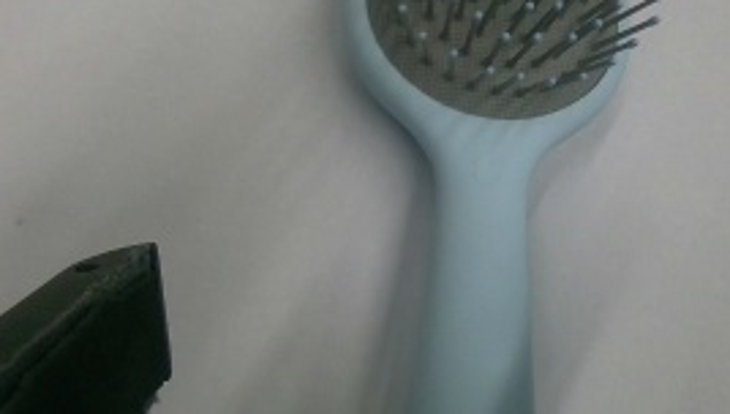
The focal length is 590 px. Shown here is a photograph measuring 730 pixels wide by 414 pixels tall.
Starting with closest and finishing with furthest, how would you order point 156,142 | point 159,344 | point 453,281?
1. point 159,344
2. point 453,281
3. point 156,142

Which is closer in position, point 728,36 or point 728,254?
point 728,254

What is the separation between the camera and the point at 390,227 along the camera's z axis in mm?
143

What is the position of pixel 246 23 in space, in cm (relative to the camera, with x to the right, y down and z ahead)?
(-3.1, -4.8, 15.8)

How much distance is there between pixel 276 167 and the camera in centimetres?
14.6

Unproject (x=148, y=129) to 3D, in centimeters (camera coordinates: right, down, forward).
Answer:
(-5.2, -1.9, 14.7)

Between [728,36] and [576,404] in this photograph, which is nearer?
[576,404]

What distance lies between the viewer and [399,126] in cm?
15.1

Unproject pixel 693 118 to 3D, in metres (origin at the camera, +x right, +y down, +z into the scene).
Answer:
(0.090, -0.024, 0.157)

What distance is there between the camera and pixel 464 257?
0.418ft

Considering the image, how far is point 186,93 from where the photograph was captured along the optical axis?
5.93 inches

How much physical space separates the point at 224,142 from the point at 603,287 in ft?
0.325

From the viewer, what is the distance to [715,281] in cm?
14.3

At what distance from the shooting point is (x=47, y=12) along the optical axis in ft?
0.509

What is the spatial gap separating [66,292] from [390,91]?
8.7 centimetres

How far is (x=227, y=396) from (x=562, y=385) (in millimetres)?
76

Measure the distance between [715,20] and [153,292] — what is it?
0.169m

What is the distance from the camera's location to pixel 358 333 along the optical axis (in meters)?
0.135

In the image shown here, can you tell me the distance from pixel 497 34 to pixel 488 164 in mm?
29

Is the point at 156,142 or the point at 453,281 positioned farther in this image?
the point at 156,142

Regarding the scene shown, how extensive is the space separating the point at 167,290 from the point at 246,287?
0.057 feet

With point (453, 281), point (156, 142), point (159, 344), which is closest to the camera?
point (159, 344)

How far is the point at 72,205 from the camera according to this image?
0.461ft
